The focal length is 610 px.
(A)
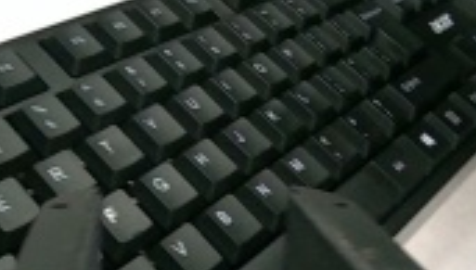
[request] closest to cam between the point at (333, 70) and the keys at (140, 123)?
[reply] The keys at (140, 123).
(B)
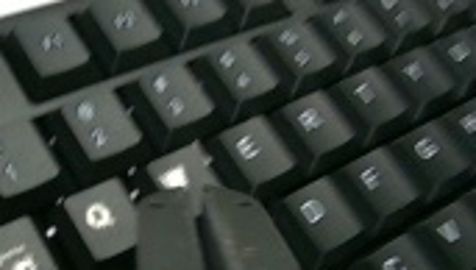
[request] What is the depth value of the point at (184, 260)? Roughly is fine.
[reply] 8 centimeters.
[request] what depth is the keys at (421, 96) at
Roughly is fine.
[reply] 16 centimeters.
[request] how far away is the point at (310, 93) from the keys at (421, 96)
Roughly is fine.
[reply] 3 centimeters.
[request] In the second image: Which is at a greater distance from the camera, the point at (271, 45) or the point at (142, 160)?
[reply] The point at (271, 45).
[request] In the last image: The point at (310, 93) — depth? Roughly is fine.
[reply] 15 centimeters.
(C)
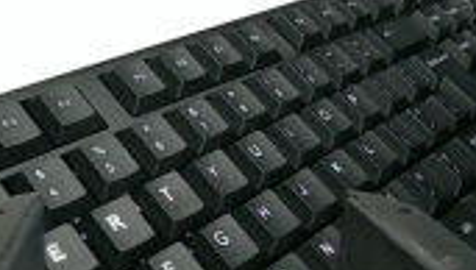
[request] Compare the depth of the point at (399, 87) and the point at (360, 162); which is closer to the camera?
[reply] The point at (360, 162).
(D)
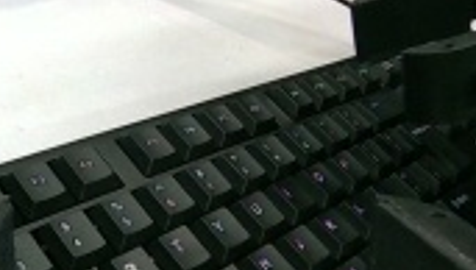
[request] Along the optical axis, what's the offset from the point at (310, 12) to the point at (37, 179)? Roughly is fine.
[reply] -22 centimeters.
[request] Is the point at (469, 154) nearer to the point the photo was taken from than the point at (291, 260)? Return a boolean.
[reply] False
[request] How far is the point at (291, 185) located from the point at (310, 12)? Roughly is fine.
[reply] 20 centimeters.
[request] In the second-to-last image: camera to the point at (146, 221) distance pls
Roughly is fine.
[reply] 16 centimeters.
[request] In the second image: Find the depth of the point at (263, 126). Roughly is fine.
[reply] 14 centimeters.
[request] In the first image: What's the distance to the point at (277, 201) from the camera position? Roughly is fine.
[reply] 19 centimeters.
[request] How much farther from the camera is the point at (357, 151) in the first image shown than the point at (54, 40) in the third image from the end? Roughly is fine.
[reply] 9 centimeters.
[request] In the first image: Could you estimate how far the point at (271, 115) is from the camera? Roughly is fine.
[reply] 21 centimeters.
